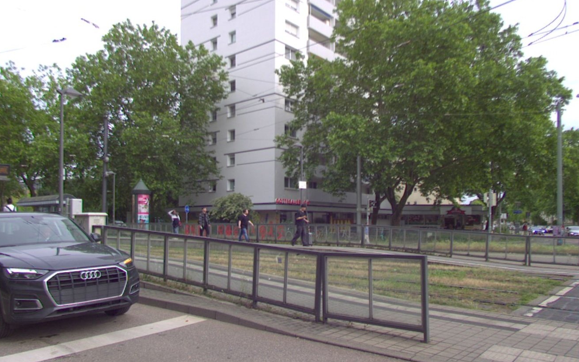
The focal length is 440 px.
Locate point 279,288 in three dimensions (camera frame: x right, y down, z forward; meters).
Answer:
(-0.20, 2.10, 8.74)

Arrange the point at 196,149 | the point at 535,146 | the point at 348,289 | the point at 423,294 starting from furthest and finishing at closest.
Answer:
the point at 196,149 → the point at 535,146 → the point at 348,289 → the point at 423,294

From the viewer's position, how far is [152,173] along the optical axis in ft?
143

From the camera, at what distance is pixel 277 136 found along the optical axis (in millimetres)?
46374

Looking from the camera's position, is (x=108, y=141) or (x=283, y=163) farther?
(x=108, y=141)

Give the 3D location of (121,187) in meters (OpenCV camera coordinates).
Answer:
(-19.78, 0.77, 51.06)

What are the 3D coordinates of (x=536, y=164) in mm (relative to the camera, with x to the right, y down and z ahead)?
(18615, -1180, 33910)

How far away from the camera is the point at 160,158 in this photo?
42127 mm

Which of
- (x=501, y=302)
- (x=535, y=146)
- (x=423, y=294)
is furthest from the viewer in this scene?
(x=535, y=146)

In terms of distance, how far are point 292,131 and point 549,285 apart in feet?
107

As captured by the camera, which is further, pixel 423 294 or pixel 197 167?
pixel 197 167

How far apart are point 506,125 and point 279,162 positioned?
2195cm

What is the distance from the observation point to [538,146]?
1237 inches

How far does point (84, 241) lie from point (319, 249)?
13.1 metres

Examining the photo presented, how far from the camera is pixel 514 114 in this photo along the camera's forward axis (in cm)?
3603

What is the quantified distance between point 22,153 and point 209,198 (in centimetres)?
2030

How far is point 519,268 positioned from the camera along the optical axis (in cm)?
1531

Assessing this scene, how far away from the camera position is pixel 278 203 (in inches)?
1802

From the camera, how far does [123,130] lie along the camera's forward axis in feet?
145

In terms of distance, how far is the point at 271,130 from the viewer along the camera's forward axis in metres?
46.3

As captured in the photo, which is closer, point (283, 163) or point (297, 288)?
point (297, 288)

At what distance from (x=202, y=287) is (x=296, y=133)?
1311 inches

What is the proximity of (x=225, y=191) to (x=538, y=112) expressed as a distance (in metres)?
31.5
